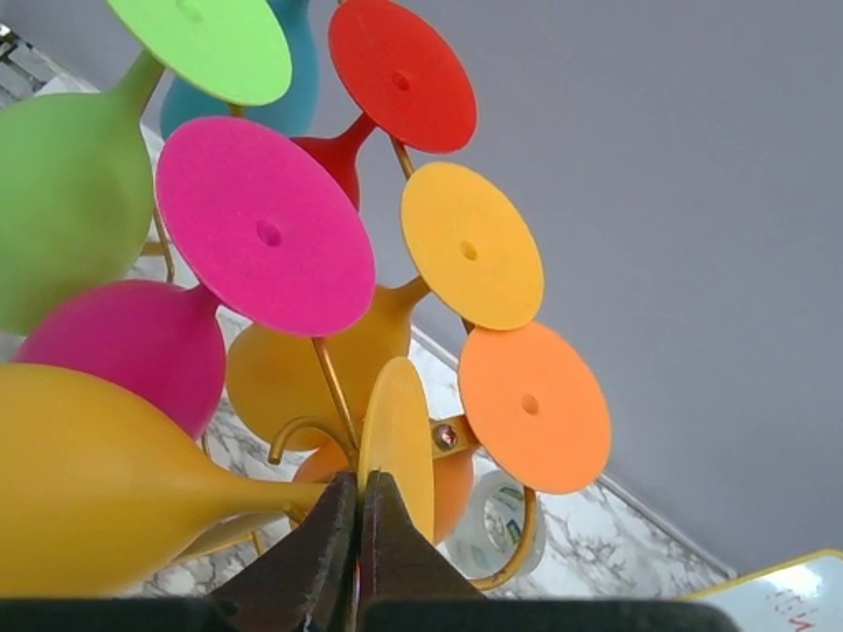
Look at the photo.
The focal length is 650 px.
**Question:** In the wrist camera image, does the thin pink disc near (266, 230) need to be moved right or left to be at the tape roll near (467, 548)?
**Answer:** Right

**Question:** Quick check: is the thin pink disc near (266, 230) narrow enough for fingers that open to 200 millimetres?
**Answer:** Yes

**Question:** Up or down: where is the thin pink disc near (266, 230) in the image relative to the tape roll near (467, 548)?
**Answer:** Up

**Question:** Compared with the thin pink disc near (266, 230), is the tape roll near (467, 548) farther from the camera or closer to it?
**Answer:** Farther

